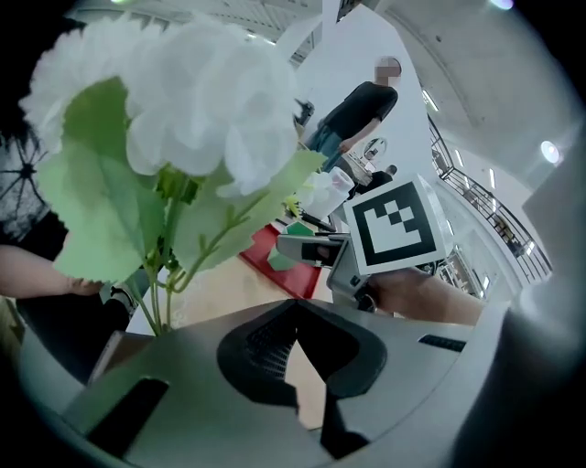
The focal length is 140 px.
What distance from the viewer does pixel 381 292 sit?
126 millimetres

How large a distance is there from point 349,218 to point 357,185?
297.7 cm

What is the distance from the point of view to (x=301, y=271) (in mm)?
303

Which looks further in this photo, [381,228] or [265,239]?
[265,239]

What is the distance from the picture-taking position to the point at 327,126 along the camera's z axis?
1.008 meters

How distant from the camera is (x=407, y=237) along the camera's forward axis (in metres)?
0.096

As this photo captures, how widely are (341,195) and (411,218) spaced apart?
0.819 feet

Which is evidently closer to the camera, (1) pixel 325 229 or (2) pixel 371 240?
(2) pixel 371 240

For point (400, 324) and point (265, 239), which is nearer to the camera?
point (400, 324)

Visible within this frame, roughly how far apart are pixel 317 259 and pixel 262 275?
144mm

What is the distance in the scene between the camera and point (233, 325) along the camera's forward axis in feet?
0.172

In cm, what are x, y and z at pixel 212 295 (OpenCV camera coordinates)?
(-12.6, 9.8, 18.6)

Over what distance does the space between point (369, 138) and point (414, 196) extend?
10.787 ft

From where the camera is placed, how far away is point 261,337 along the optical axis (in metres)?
0.053

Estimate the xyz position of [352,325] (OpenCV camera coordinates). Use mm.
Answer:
(25, 41, 51)

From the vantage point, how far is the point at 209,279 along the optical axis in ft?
0.645

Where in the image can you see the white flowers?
(174,110)

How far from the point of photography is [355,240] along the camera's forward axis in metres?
0.115
